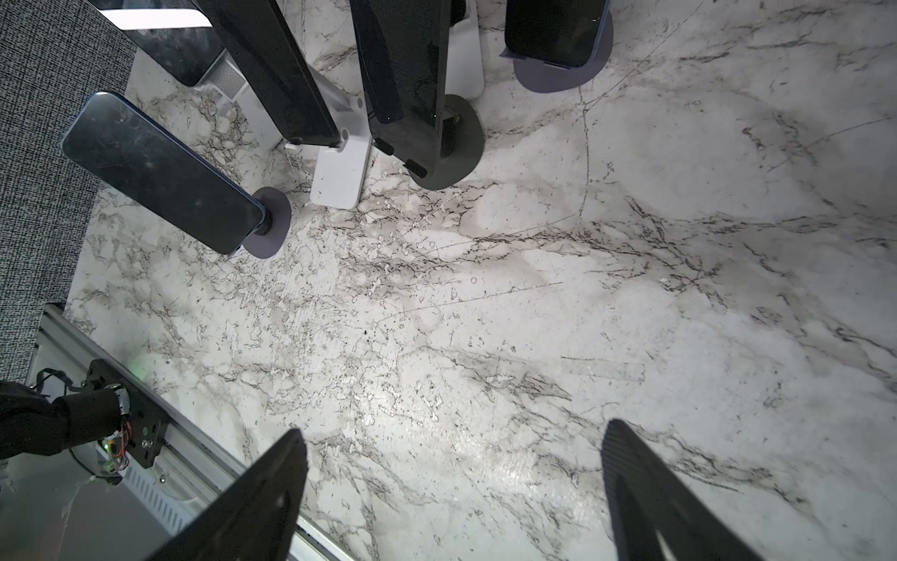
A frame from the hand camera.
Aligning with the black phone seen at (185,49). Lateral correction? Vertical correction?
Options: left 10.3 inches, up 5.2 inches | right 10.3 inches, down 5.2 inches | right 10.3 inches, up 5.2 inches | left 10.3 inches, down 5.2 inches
left 10.3 inches, up 5.2 inches
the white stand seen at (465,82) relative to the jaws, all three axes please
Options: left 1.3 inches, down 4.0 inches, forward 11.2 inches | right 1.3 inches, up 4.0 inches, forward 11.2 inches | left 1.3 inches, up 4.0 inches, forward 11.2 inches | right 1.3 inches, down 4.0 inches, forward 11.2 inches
right 1.3 inches, up 4.0 inches, forward 11.2 inches
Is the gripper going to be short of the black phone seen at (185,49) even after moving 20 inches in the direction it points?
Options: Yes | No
No
